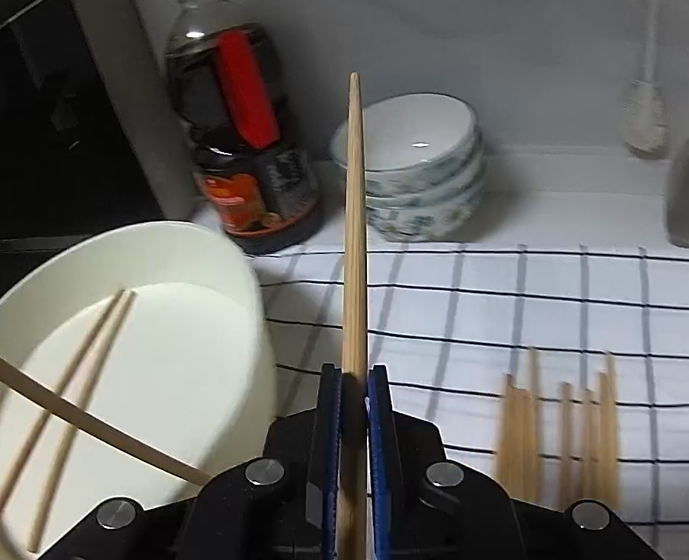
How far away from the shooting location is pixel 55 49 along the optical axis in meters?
0.349

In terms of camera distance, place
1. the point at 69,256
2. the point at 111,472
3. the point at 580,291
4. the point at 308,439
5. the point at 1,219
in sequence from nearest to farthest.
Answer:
the point at 308,439, the point at 111,472, the point at 580,291, the point at 69,256, the point at 1,219

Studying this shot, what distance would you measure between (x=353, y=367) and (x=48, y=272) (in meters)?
0.352

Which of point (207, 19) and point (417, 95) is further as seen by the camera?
point (417, 95)

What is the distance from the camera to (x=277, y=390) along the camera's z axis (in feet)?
1.028

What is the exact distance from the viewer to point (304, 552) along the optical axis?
64 mm

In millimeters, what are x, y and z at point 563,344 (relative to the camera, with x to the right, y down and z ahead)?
(146, 43, 287)

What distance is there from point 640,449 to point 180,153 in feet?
1.677

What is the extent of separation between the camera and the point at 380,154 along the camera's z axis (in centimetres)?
34.2

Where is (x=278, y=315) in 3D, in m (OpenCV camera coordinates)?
(-0.051, 0.027, 0.360)

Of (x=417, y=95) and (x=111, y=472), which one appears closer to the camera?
(x=111, y=472)

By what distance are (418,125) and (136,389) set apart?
29.5 centimetres

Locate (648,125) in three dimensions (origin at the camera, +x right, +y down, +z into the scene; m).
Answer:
(0.264, -0.133, 0.329)

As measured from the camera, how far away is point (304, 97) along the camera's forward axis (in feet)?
1.422

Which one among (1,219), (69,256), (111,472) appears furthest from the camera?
(1,219)

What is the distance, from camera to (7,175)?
501 millimetres

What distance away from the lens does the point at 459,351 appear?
30.4cm

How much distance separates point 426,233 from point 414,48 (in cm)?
16.6

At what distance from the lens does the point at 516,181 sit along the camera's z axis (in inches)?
16.51

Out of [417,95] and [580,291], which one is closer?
[580,291]

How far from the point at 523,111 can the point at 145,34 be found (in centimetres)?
38.8

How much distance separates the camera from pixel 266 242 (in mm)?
419

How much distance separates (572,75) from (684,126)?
11.9cm
